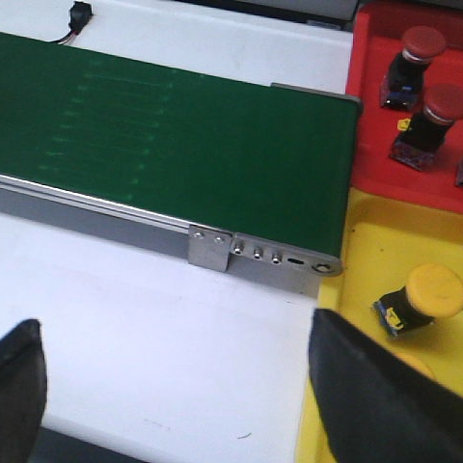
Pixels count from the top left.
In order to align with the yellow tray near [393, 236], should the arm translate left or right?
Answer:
right
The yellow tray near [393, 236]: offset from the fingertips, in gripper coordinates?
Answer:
right by 18.8 cm, then down by 9.0 cm, then forward by 29.1 cm
